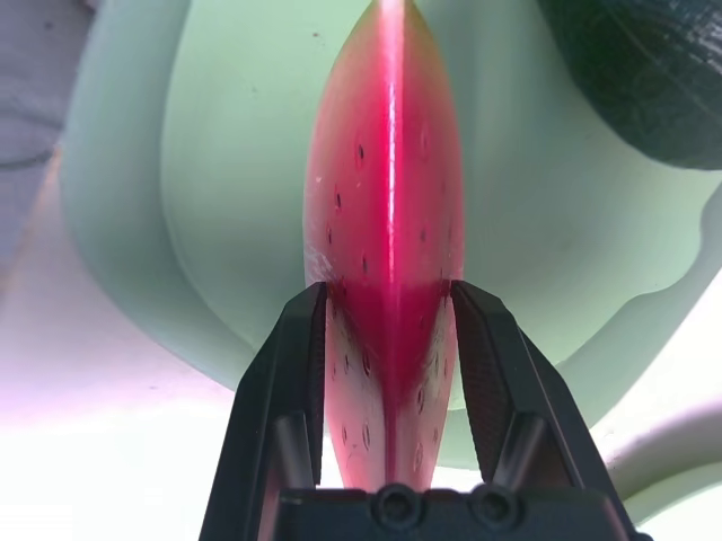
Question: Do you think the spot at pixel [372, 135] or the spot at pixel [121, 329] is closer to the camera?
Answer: the spot at pixel [372, 135]

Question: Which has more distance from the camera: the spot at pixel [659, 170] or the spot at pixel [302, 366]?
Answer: the spot at pixel [659, 170]

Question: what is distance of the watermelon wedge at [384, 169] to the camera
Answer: 0.093 metres

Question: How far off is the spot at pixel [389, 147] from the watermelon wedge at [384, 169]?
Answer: 0.005 metres

